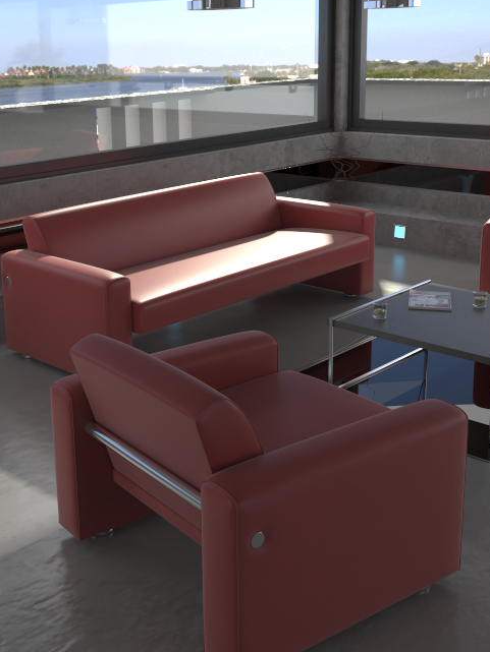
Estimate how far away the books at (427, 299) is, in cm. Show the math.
Opposite edges: (408, 299), (451, 301)
True size ~ 24.2 cm
Size in the image = sqrt((451 - 408)**2 + (301 - 299)**2) = 43 px
Focal length ~ 900 px
Depth = focal length * true size / size in the image = 900 * 24.2 / 43 = 506.5 cm
